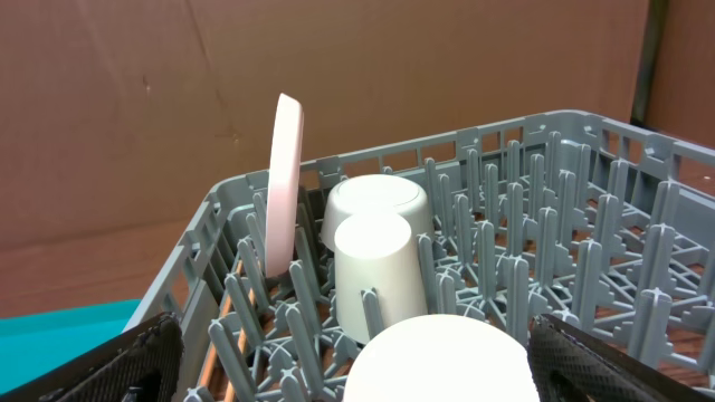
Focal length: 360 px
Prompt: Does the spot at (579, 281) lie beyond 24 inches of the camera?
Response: no

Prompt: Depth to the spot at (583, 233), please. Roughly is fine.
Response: approximately 15 inches

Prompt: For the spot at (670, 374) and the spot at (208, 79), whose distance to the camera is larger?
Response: the spot at (208, 79)

